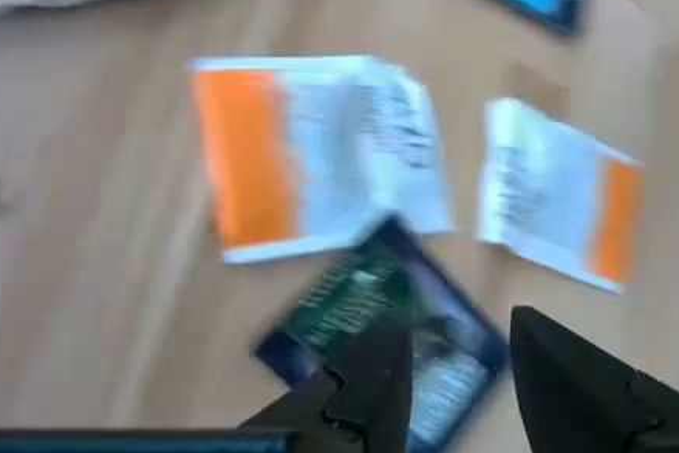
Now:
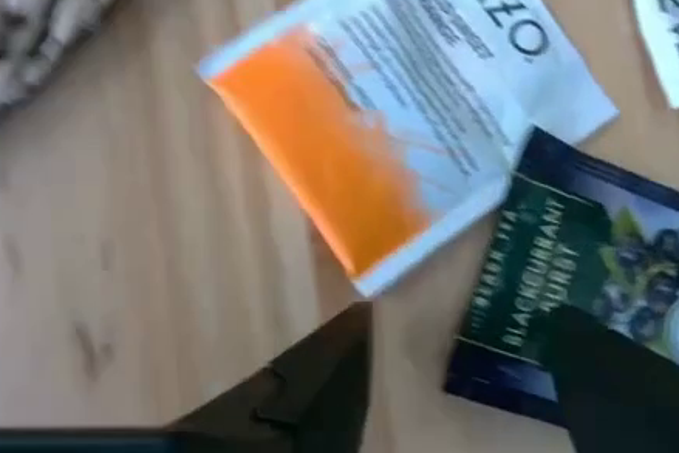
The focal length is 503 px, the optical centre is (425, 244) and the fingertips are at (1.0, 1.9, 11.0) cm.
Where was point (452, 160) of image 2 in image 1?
[333, 204]
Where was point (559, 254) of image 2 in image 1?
[374, 298]
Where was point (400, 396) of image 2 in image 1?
[217, 344]
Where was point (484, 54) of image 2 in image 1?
[380, 150]
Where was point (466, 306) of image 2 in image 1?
[292, 305]
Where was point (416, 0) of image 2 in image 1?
[356, 97]
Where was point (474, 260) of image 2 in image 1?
[312, 276]
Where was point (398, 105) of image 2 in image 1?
[316, 152]
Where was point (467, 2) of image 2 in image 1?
[386, 115]
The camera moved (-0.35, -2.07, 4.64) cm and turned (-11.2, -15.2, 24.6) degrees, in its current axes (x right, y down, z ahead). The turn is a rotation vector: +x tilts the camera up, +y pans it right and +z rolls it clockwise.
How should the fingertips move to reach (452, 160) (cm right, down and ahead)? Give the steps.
Match in image 1: (333, 204)
Lens distortion: small
Without the rotation = (333, 204) rotated by (11.2, 15.2, -24.6) degrees = (434, 121)
Shift in y = 121 - 160 = -39 px
Pixels from centre = 121 - 244 = -123 px
Depth = (focal length * move down - pixels from centre * move ahead) / shift = (503 * (-2.07) - (-123) * 4.64) / (-39) = (-1041.21 - (-570.72)) / (-39) = -470.49 / (-39) = 12.1 cm
Right of the camera = (x - centre x) * depth / focal length = (452 - 425) * 12.1 / 503 = 0.6 cm
Down from the camera = (y - centre y) * depth / focal length = (160 - 244) * 12.1 / 503 = -2.0 cm
Offset = (right, down, depth) - fingertips = (0.6, -2.0, 12.1) - (1.0, 1.9, 11.0) = (-0.4, -3.9, 1.1) cm
Would the fingertips close on that exact spot? no
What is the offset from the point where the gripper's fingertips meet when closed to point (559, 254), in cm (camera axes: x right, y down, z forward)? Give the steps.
Match in image 1: (374, 298)
Lens distortion: small
Without the rotation = (374, 298) rotated by (11.2, 15.2, -24.6) degrees = (511, 190)
Shift in y = 190 - 254 = -64 px
Pixels from centre = 190 - 244 = -54 px
Depth = (focal length * move down - pixels from centre * move ahead) / shift = (503 * (-2.07) - (-54) * 4.64) / (-64) = (-1041.21 - (-250.56)) / (-64) = -790.65 / (-64) = 12.4 cm
Right of the camera = (x - centre x) * depth / focal length = (559 - 425) * 12.4 / 503 = 3.3 cm
Down from the camera = (y - centre y) * depth / focal length = (254 - 244) * 12.4 / 503 = 0.2 cm
Offset = (right, down, depth) - fingertips = (3.3, 0.2, 12.4) - (1.0, 1.9, 11.0) = (2.3, -1.7, 1.4) cm
Would the fingertips close on that exact spot? no
